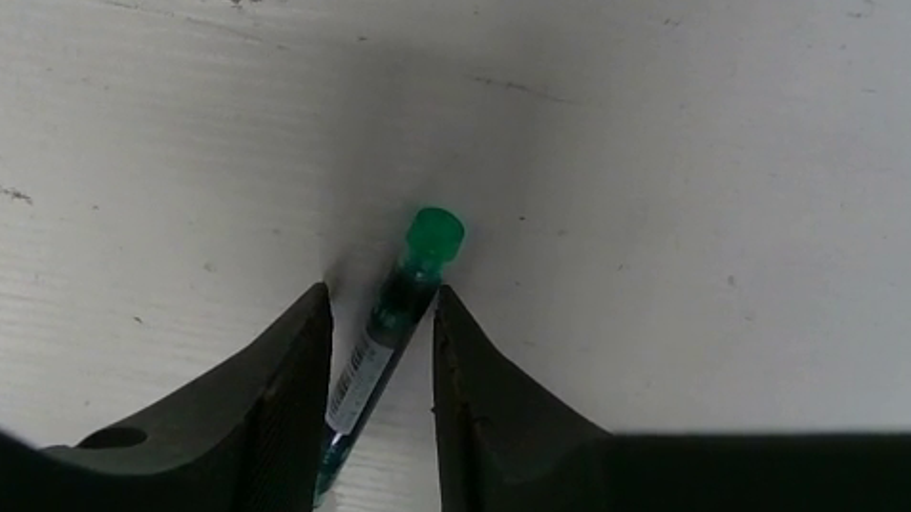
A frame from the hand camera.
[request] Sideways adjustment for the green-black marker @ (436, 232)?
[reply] 1.0 centimeters to the right
